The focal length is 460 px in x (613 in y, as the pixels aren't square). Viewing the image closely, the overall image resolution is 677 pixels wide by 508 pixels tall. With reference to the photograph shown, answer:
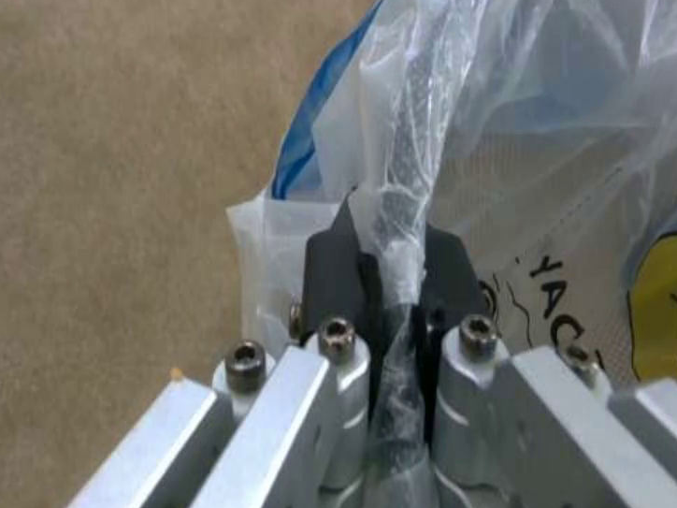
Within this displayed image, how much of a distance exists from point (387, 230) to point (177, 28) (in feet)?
1.88

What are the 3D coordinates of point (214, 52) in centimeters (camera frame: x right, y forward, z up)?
(-16.8, 61.6, 20.6)

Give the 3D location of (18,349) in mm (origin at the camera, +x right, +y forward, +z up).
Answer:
(-284, 404, -64)

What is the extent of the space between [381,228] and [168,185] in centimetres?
45.9

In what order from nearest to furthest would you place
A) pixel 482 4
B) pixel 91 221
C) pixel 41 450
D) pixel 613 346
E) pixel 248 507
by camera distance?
1. pixel 248 507
2. pixel 482 4
3. pixel 613 346
4. pixel 41 450
5. pixel 91 221

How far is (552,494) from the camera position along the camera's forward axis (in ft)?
0.25

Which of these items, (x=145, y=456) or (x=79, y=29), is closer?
(x=145, y=456)

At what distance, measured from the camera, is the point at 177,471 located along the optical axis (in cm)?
7.4

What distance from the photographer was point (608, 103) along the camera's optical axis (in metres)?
0.19

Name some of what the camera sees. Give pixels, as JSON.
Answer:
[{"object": "clear liner bag", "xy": [541, 78]}]

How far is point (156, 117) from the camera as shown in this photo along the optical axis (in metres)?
0.54

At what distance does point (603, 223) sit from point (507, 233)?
0.05 m

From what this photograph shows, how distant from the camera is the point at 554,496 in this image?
77 millimetres

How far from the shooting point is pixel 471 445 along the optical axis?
0.10m

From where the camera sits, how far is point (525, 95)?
190 millimetres

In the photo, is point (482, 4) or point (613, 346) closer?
point (482, 4)

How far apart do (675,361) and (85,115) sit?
1.791 feet

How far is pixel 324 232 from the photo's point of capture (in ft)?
0.42
